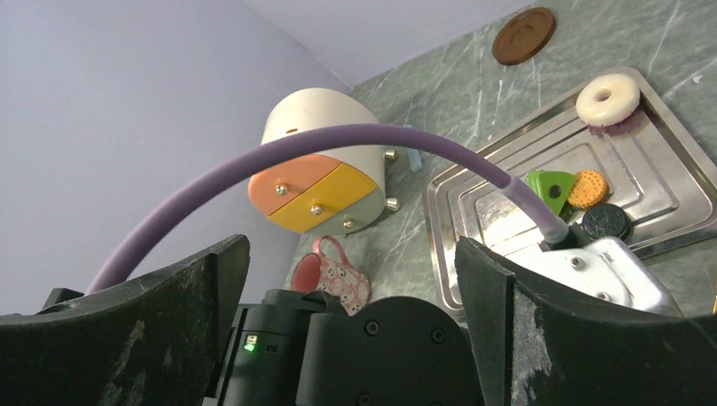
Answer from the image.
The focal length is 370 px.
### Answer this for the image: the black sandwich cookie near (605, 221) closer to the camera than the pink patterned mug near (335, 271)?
Yes.

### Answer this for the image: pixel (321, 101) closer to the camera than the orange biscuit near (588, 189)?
No.

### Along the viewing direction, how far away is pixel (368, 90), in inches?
39.4 inches.

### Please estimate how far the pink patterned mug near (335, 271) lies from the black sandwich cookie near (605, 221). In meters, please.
0.399 meters.

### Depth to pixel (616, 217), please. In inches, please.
15.9 inches.

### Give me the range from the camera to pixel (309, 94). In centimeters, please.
65.8 centimeters.

